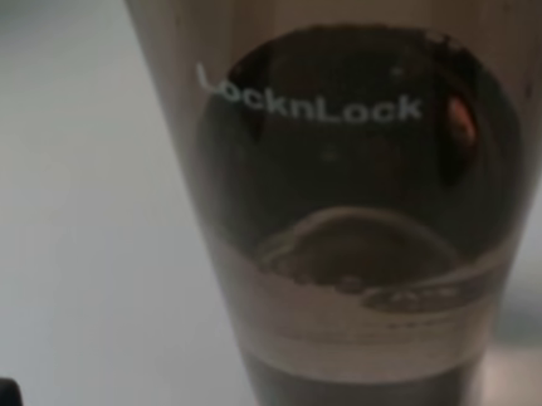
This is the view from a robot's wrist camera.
what depth is the surface at <125, 117> at
a) 27.8cm b) 54.4cm

a

Is the camera more than 13cm away from the surface at <89, 206>?
a) Yes b) No

a

The surface at <115, 378> is how far from the camera?
a) 38.8cm b) 21.8cm

b

Does the surface at <19, 179> lie farther from the camera than the surface at <30, 402>?
a) Yes b) No

a

